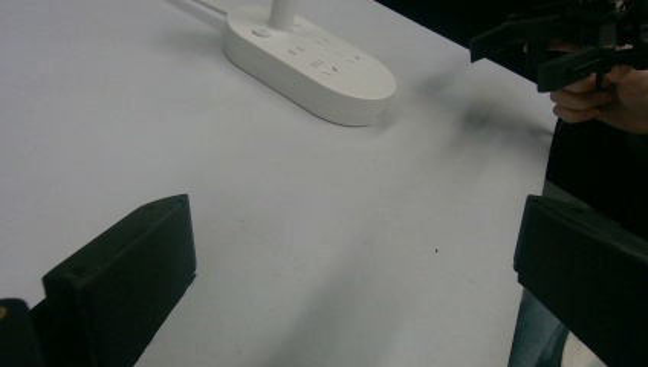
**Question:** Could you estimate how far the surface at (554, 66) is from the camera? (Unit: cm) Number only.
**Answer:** 24.3

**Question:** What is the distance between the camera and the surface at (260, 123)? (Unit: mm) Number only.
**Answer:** 265

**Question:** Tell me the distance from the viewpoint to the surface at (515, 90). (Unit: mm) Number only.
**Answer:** 472

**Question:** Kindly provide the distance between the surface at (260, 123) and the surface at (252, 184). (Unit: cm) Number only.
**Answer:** 6.7

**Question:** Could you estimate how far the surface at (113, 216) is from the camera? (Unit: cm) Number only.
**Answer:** 17.8

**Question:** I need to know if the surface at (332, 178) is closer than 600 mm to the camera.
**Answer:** yes

